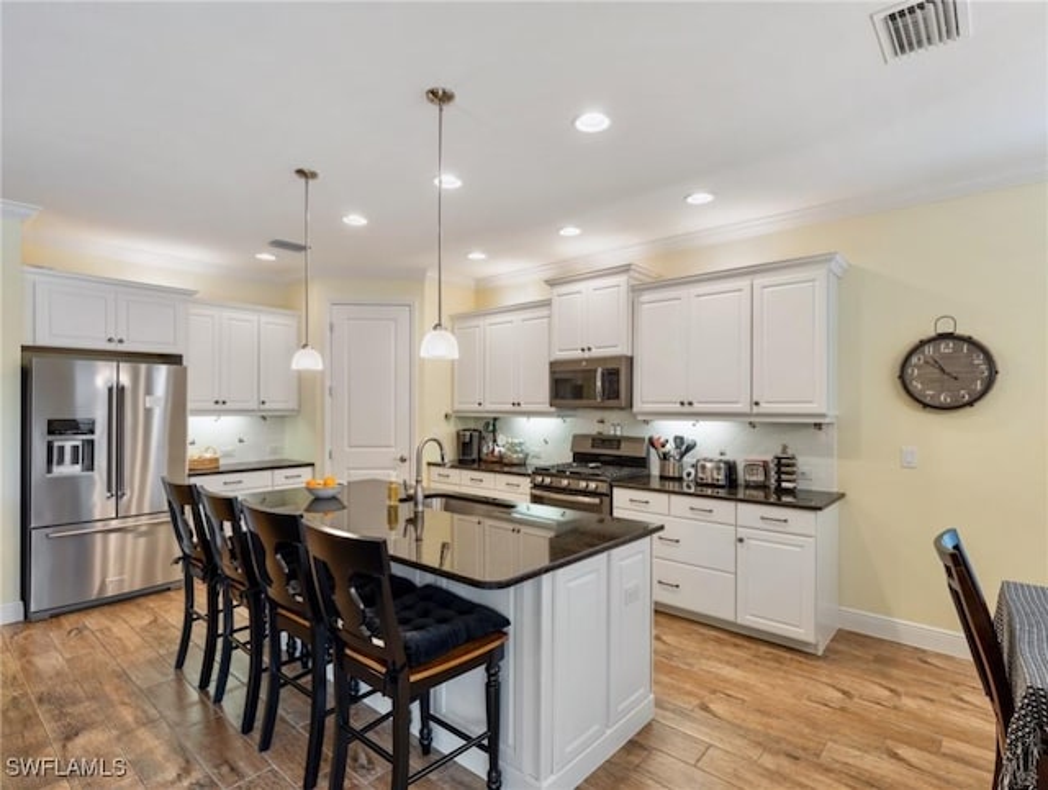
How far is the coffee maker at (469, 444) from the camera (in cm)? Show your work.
Edges: (468, 428), (468, 465)
Physical size ~ 37.7 cm
Size in the image = 465 - 428 = 37 px
Focal length ~ 560 px
Distance from the camera = focal length * physical size / size in the image = 560 * 37.7 / 37 = 570.6 cm
